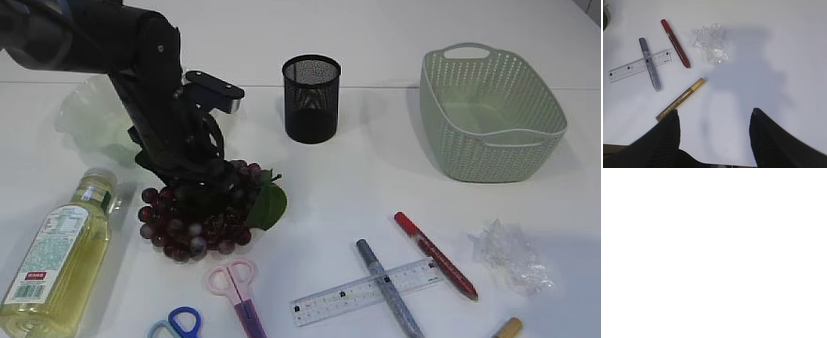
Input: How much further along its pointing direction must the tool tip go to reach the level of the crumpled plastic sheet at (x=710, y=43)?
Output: roughly 277 mm
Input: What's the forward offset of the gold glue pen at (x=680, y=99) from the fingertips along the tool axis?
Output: roughly 210 mm
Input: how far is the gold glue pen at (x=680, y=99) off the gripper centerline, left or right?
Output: left 66 mm
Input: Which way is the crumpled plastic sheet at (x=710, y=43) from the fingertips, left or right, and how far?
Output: left 4 mm
